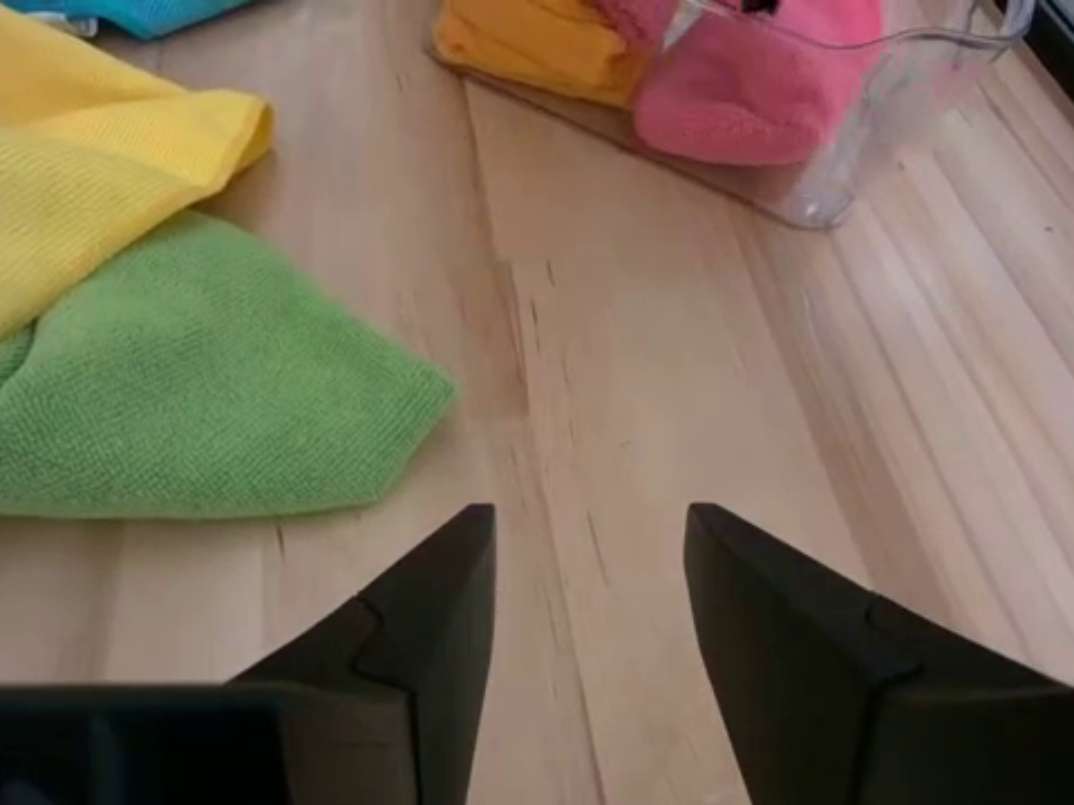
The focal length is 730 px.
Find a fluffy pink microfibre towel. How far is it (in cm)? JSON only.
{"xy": [746, 97], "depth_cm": 32.0}
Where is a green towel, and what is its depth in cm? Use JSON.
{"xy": [193, 399], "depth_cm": 20.9}
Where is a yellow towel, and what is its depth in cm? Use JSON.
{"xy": [542, 43], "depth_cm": 34.1}
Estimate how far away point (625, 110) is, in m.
0.356
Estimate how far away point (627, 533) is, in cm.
24.8
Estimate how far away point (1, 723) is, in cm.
3.5
